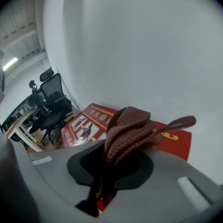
how much further back is the spot at (x=61, y=87) compared to the spot at (x=54, y=122)
I need it in mm. Answer in JSON.
Answer:
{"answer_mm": 193}
The spot at (x=57, y=106) is how far from the camera? I need it in mm. Answer in JSON.
Answer:
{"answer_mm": 876}
Which of the spot at (x=55, y=135) or the spot at (x=56, y=142) is the shorter distance from the camera? Answer in JSON.
Answer:
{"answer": "spot at (x=56, y=142)"}
In three-dimensional space, how far apart are the spot at (x=56, y=142) and the spot at (x=54, y=122)? I need it in mm. Answer in JSON.
Answer:
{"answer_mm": 427}
Estimate the distance from the camera to the spot at (x=69, y=109). I need it in mm. Answer in JSON.
Answer:
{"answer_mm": 826}
Tell me how far into the scene the spot at (x=61, y=124) sits, measured from the camera. I need it in mm. Answer in JSON.
Answer:
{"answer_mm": 861}
Tell me how far it is between the spot at (x=55, y=135) and the spot at (x=69, y=109). I need it in mm. Answer in JSON.
Answer:
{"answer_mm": 751}
